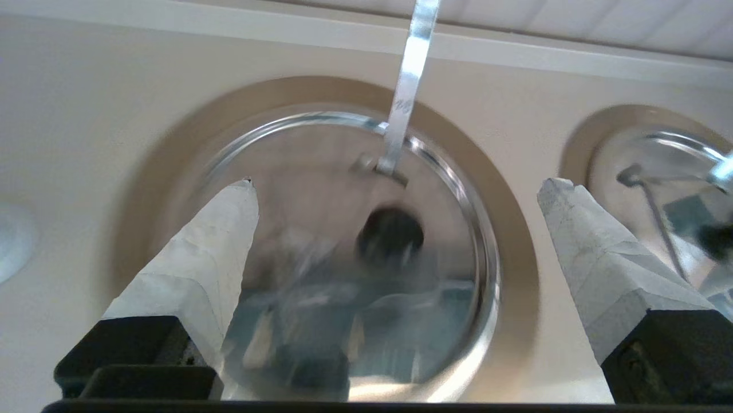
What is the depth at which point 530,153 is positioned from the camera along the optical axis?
349 mm

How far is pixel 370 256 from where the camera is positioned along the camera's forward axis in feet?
0.912

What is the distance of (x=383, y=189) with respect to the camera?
0.300 meters

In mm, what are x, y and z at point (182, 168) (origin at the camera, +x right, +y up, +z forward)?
(-134, 31, 269)

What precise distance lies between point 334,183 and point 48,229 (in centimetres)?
19.3

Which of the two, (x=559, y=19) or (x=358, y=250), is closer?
(x=358, y=250)

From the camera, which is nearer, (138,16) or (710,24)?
(138,16)

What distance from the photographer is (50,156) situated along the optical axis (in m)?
0.257

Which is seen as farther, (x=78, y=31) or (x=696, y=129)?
(x=696, y=129)

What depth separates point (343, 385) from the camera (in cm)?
23.8

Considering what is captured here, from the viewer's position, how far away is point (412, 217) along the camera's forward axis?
297 mm

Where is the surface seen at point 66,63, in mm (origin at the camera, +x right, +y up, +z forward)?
(-232, 114, 285)

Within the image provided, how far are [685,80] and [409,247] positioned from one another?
1.339 feet

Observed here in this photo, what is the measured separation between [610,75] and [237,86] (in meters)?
0.394

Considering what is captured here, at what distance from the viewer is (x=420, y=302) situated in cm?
27.2

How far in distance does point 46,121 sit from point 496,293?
13.95 inches

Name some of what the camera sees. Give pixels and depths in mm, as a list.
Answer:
- knob (390, 236): 287 mm

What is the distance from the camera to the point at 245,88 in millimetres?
306
